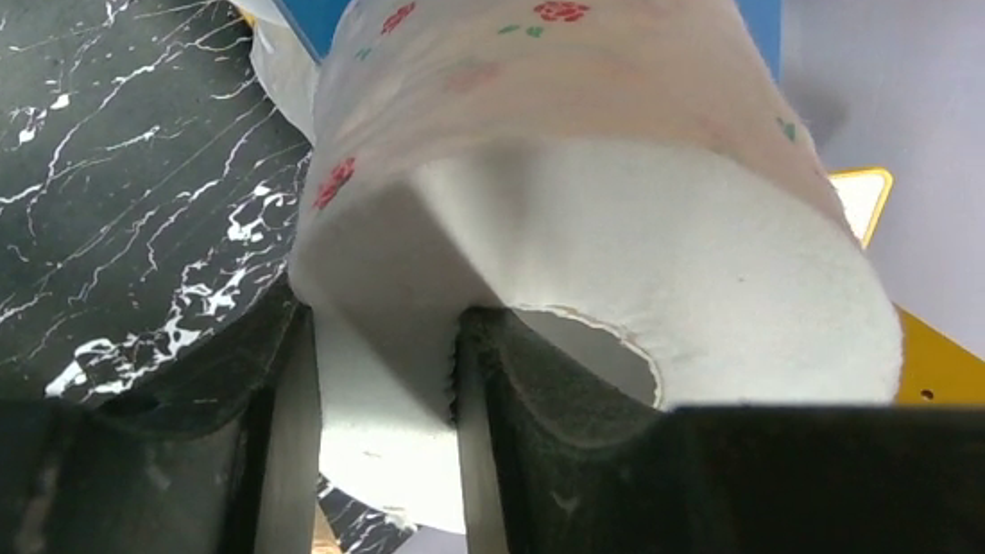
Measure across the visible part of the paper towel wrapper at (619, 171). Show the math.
Physical size: about 9.0 cm
Endpoints: (291, 268), (797, 119)
Size in the image = sqrt((797 - 291)^2 + (268 - 119)^2) = 527 px
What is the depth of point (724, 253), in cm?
10.3
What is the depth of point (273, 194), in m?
0.418
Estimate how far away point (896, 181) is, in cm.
60.0
